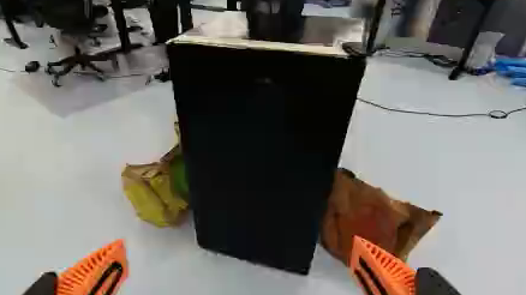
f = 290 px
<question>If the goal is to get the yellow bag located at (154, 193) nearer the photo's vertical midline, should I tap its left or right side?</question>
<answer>left</answer>
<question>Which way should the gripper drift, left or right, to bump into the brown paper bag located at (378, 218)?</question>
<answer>right</answer>
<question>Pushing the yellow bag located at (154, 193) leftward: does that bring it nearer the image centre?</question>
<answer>no</answer>
